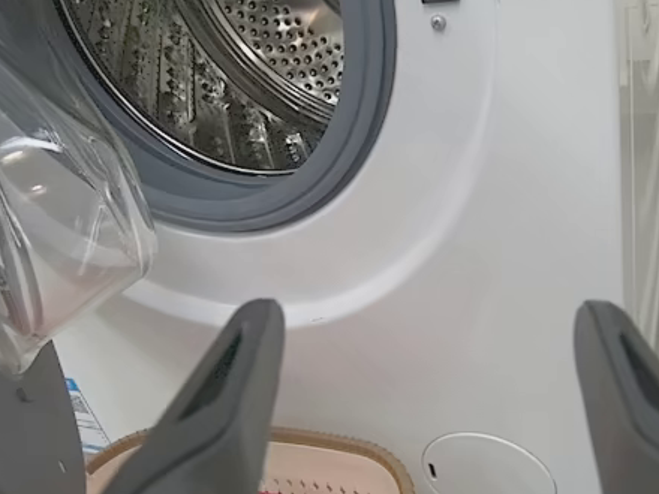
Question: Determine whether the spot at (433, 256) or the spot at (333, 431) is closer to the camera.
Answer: the spot at (433, 256)

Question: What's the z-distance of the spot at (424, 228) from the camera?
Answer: ~468 mm

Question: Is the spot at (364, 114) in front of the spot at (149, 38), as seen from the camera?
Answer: yes

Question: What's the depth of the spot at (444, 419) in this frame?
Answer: ~536 mm

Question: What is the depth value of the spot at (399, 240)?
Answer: ~485 mm

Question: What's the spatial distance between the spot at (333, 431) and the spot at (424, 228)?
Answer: ~212 mm

